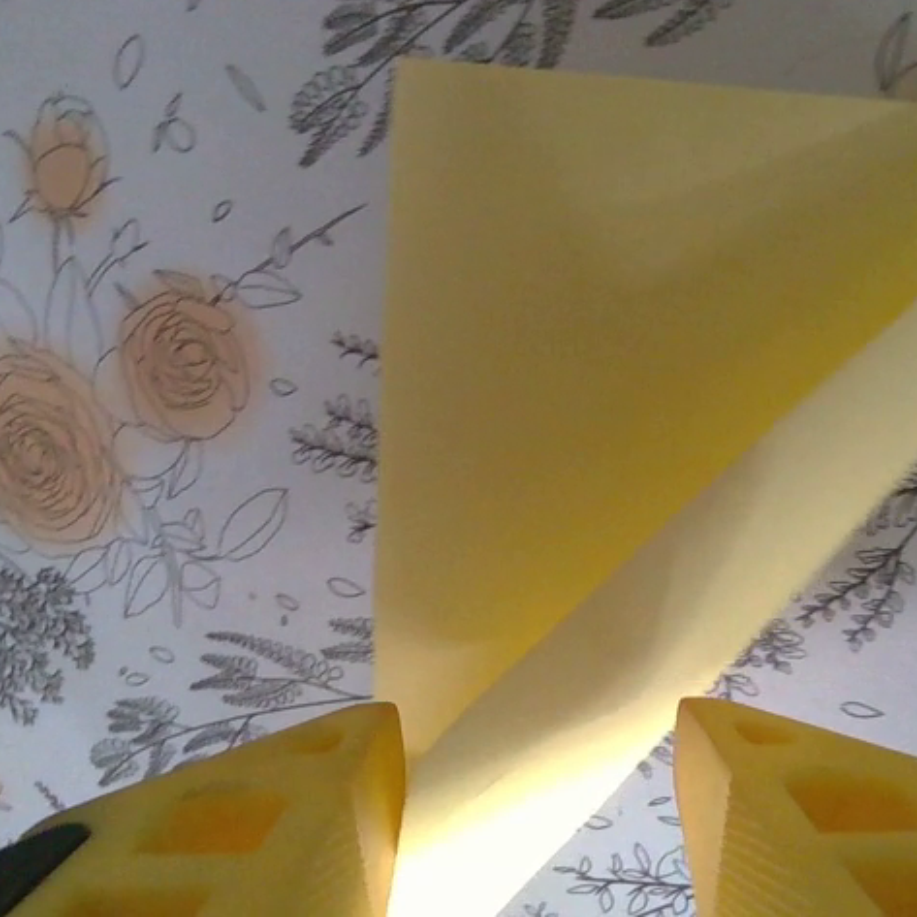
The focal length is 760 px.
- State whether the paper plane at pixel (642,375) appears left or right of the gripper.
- Right.
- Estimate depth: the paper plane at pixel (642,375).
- 4.3 inches.
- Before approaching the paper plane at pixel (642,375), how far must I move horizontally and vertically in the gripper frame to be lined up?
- Right by 0.6 inches / up by 1.4 inches.
